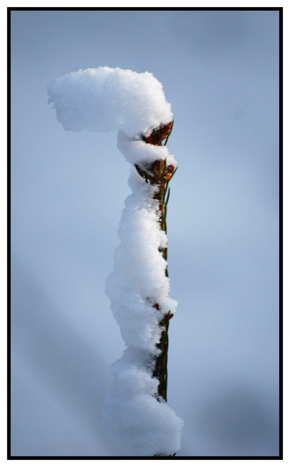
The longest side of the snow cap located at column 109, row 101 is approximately 1.6 inches.
